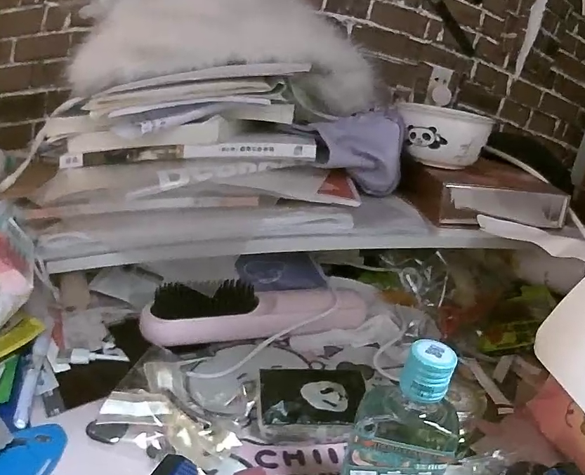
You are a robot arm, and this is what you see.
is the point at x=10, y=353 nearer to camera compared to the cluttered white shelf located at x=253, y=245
Yes

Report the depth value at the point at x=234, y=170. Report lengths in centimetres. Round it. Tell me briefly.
From the lens, the point at x=234, y=170 is about 39 cm away.

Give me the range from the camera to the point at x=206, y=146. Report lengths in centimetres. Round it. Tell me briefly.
The point at x=206, y=146 is at a depth of 40 cm.

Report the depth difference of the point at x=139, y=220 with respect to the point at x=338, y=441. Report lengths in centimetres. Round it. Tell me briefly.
The point at x=139, y=220 sits deeper in the scene than the point at x=338, y=441, by 12 cm.

